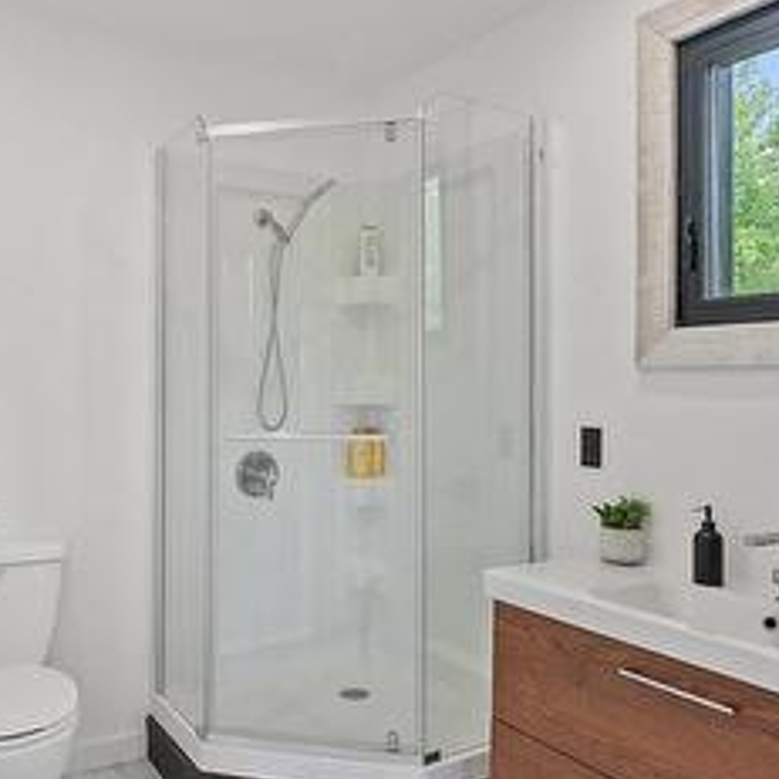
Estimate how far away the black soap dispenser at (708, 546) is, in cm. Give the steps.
Edges: (708, 504), (708, 587)
Actual size: about 19.7 cm
Size in pixels = 587 - 504 = 83 px
Focal length: about 820 px
Depth = focal length * actual size / size in pixels = 820 * 19.7 / 83 = 194.6 cm
